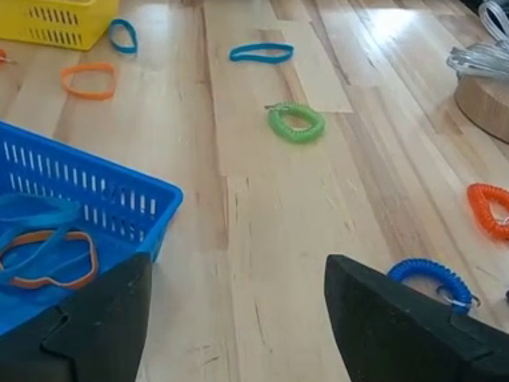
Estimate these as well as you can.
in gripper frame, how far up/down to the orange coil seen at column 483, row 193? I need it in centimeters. Go 6.0 centimeters down.
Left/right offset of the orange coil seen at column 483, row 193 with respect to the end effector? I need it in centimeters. Around 20.5 centimeters right.
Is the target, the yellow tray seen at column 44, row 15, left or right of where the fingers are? Left for the yellow tray seen at column 44, row 15.
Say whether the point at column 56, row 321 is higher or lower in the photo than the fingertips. In the photo, the point at column 56, row 321 appears lower than the fingertips.
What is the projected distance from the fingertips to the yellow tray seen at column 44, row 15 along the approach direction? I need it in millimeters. I'd say 385 millimeters.
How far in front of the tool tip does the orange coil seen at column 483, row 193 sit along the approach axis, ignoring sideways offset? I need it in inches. Still 8.5 inches.
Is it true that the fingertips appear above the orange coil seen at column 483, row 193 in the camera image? No.
